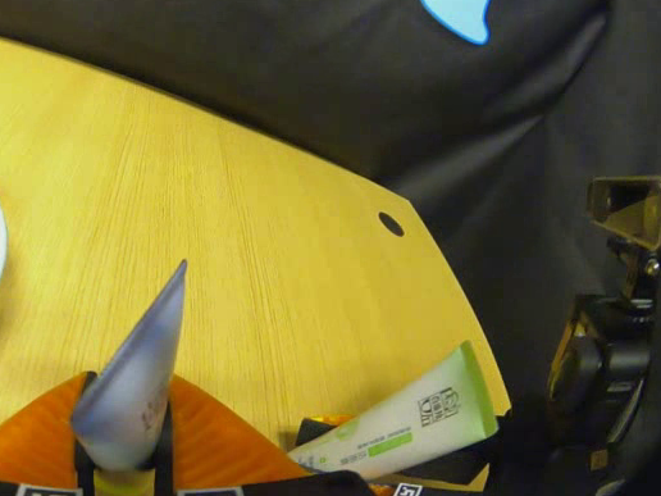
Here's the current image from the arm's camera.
The point at (459, 144) is how far from the camera?
~74.1 centimeters.

Quick one: depth of the point at (42, 263)?
~21.6 centimeters.

So how far away from us is the point at (456, 135) in this picture?
~72.3 centimeters.

please estimate depth for the point at (440, 89)
~63.8 centimeters.

What's the camera depth reading for the point at (259, 276)?
~36.5 centimeters.

Estimate depth: the point at (375, 153).
~71.5 centimeters.

